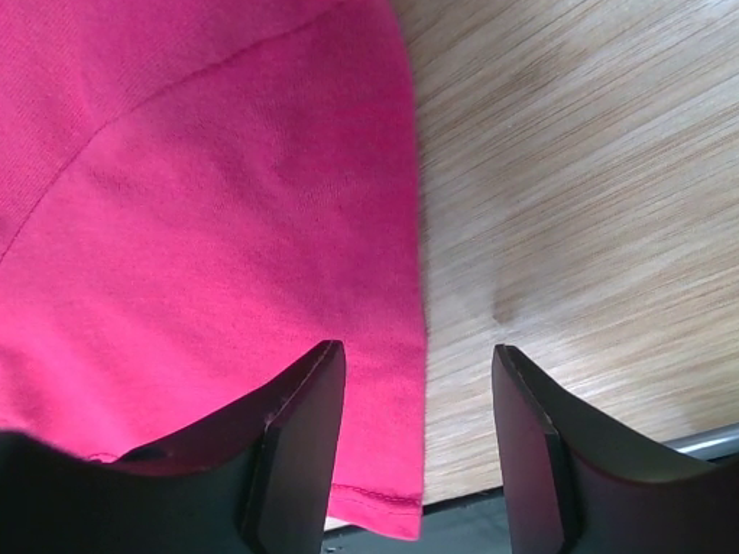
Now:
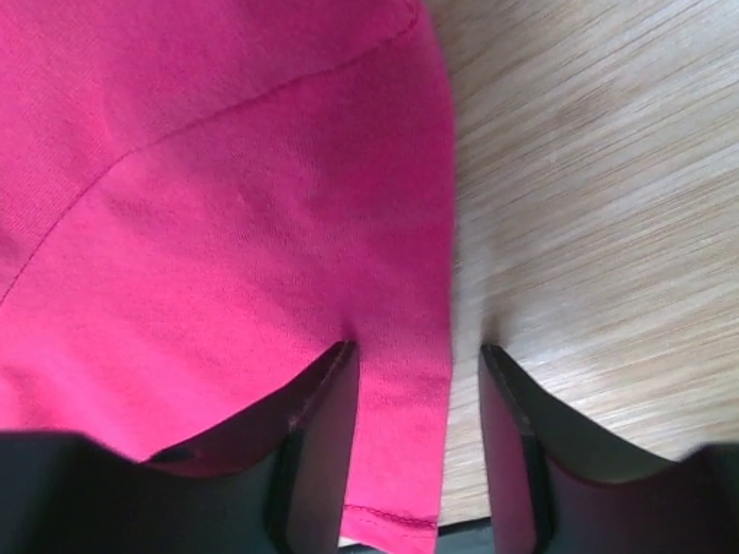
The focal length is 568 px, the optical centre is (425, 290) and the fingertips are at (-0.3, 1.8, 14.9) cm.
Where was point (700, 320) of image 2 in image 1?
[662, 283]
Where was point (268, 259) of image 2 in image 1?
[243, 230]
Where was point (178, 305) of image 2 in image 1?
[160, 280]
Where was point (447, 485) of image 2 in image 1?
[430, 461]
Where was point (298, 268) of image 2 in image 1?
[273, 238]
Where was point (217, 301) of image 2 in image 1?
[198, 275]
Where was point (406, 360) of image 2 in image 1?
[382, 330]
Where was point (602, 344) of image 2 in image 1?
[569, 311]
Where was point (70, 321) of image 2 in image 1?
[56, 299]
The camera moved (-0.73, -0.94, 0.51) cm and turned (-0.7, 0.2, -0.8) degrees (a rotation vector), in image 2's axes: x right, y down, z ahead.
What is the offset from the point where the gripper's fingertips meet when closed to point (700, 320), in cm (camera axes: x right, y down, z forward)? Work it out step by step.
In image 1: (662, 283)
Lens distortion: small
Corrected for the turn = (662, 283) rotated by (0.7, -0.2, 0.8) degrees = (660, 279)
Disparity in y = 279 − 320 = -41 px
Pixels from centre = 279 − 290 = -11 px
Depth = (focal length × move down − pixels from centre × move ahead) / disparity = (568 × (-0.94) − (-11) × 0.51) / (-41) = (-533.92 − (-5.61)) / (-41) = -528.31 / (-41) = 12.9 cm
Right of the camera = (x − centre x) × depth / focal length = (700 − 425) × 12.9 / 568 = 6.2 cm
Down from the camera = (y − centre y) × depth / focal length = (320 − 290) × 12.9 / 568 = 0.7 cm
Offset = (right, down, depth) − fingertips = (6.2, 0.7, 12.9) − (-0.3, 1.8, 14.9) = (6.5, -1.1, -2.0) cm
Between the fingers? no
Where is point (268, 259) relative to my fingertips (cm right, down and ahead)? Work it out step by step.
In image 1: (243, 230)
Lens distortion: small
Corrected for the turn = (243, 230) rotated by (0.7, -0.2, 0.8) degrees = (241, 220)
Disparity in y = 220 − 259 = -39 px
Pixels from centre = 220 − 290 = -70 px
Depth = (focal length × move down − pixels from centre × move ahead) / disparity = (568 × (-0.94) − (-70) × 0.51) / (-39) = (-533.92 − (-35.7)) / (-39) = -498.22 / (-39) = 12.8 cm
Right of the camera = (x − centre x) × depth / focal length = (268 − 425) × 12.8 / 568 = -3.5 cm
Down from the camera = (y − centre y) × depth / focal length = (259 − 290) × 12.8 / 568 = -0.7 cm
Offset = (right, down, depth) − fingertips = (-3.5, -0.7, 12.8) − (-0.3, 1.8, 14.9) = (-3.2, -2.5, -2.1) cm
Between the fingers? no
